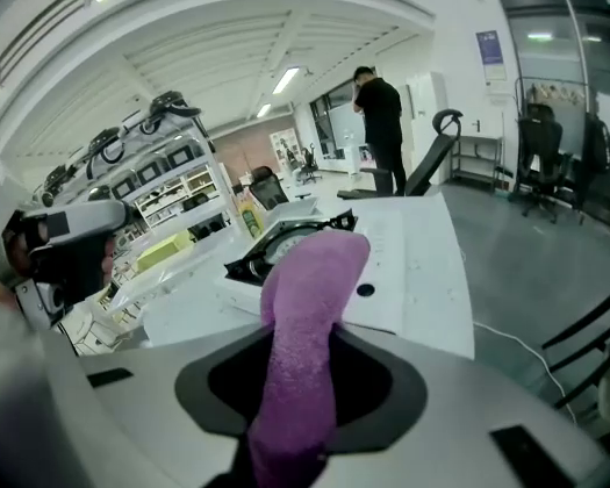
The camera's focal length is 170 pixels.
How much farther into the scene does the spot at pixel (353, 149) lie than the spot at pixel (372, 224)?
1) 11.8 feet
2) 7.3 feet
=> 1
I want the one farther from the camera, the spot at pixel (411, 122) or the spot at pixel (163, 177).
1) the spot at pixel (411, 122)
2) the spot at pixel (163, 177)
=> 1
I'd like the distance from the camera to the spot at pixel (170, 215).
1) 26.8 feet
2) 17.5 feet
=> 2
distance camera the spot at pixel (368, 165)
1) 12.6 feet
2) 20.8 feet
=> 1
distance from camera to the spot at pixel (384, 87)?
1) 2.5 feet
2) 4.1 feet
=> 2
